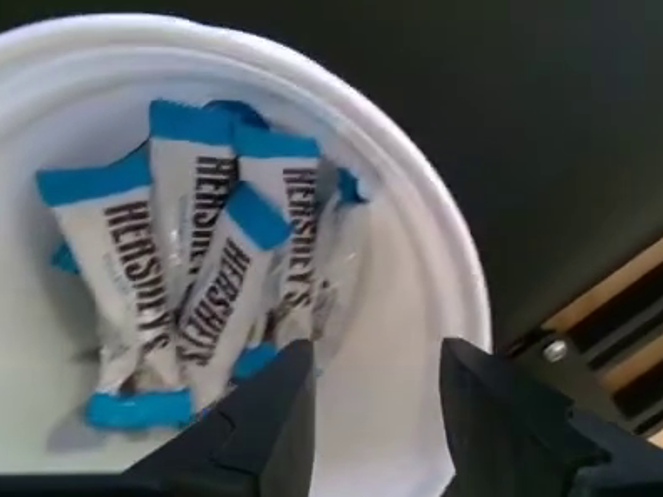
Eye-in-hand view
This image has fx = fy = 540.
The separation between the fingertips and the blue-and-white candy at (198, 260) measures 8 centimeters.
